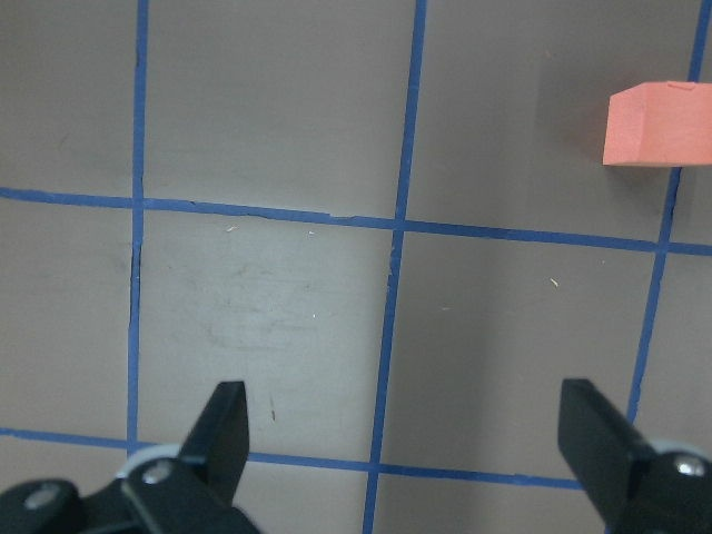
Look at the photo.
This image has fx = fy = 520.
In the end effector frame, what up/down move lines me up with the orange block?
up 99 mm
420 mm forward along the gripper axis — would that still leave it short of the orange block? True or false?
false
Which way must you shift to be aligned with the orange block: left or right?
right
